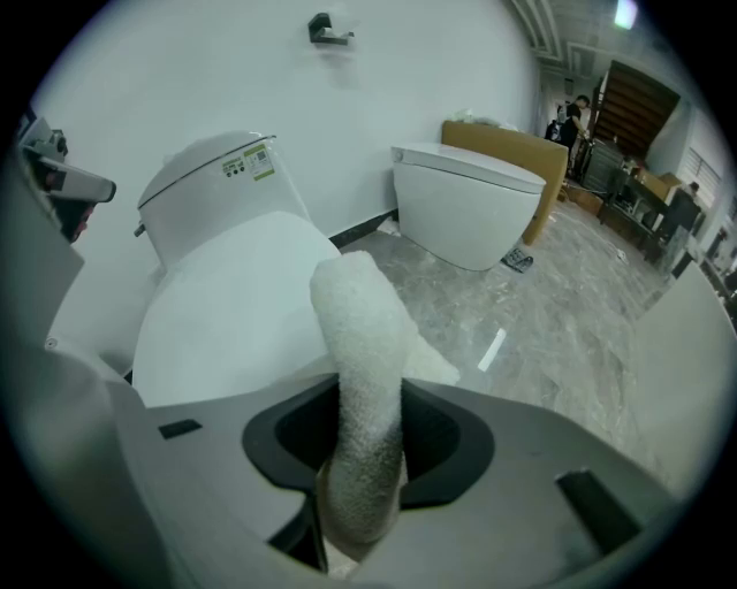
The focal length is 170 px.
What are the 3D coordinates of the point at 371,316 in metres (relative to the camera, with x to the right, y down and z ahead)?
(0.001, 0.016, 0.099)

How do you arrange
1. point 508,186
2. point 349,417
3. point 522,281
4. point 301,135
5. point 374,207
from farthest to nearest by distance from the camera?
point 374,207 > point 522,281 > point 301,135 > point 508,186 > point 349,417

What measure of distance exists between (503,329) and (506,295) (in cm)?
19.5

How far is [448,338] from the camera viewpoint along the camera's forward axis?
22.35 inches

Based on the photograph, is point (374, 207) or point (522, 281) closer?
point (522, 281)

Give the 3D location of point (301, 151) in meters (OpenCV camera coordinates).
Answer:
(-0.288, -0.581, 0.590)

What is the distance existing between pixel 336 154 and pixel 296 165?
0.20 m

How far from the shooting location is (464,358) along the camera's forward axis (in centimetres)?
51.4

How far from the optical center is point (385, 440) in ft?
0.24

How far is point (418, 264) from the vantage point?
2.786 feet

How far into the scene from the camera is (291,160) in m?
0.59

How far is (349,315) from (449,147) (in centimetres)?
110.1

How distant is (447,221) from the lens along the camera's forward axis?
28.05 inches

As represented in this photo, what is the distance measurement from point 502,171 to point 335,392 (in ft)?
2.35

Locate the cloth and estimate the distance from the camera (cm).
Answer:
(363,368), 8.6 cm

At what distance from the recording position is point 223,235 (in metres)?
0.26

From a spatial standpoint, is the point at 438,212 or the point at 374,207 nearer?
the point at 438,212

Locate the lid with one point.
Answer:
(230, 311)

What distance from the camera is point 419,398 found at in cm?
6.9
